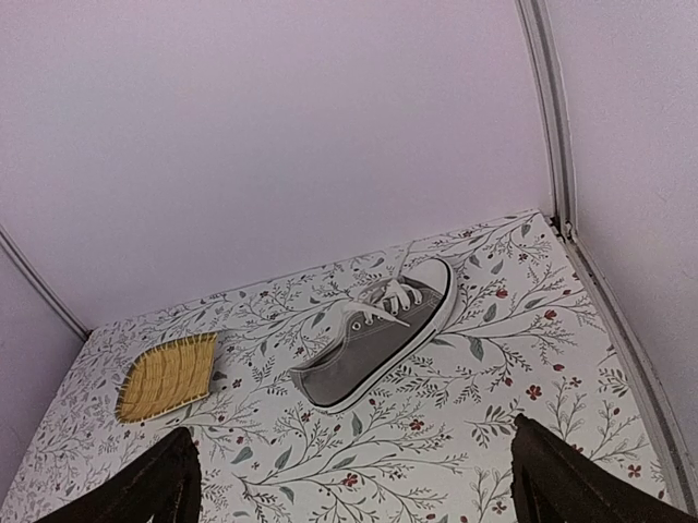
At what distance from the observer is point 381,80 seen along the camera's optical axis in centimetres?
45.7

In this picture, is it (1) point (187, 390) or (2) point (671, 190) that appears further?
(1) point (187, 390)

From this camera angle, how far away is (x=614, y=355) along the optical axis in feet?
1.041

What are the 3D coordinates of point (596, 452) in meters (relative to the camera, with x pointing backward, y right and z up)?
(-0.255, 0.223, -0.176)

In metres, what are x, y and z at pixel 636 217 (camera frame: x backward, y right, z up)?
(-0.303, 0.293, 0.043)

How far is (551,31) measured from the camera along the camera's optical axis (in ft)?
1.158

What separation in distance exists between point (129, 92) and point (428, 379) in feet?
1.964

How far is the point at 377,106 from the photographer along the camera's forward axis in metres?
0.482

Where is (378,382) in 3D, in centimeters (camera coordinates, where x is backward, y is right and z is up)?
(-41.8, 3.3, -14.4)

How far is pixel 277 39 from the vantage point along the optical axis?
0.430 meters

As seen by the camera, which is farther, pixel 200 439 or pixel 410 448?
pixel 200 439

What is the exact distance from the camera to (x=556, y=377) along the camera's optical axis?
1.094 feet

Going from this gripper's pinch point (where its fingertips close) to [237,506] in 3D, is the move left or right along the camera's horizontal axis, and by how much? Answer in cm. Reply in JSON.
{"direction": "left", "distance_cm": 13.1}

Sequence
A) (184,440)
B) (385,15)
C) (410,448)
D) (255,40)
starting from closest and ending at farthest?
(184,440) → (410,448) → (385,15) → (255,40)

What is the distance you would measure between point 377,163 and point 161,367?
50.2 cm

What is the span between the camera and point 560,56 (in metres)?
0.363

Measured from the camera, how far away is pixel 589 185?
1.363ft

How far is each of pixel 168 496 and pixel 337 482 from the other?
0.314 m

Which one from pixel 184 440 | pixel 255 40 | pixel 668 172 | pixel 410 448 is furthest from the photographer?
pixel 255 40

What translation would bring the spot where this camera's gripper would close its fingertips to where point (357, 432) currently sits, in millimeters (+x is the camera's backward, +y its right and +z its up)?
(-287, 6, -138)

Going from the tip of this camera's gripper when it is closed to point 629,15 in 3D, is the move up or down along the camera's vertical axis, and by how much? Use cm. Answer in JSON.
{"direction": "up", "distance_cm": 24.5}

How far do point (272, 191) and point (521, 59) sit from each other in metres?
0.423

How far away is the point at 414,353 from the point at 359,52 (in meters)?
0.390

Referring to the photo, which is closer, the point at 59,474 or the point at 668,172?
the point at 668,172

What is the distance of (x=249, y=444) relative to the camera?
415 mm

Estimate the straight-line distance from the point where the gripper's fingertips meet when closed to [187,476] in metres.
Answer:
0.049

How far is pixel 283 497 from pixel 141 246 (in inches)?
21.97
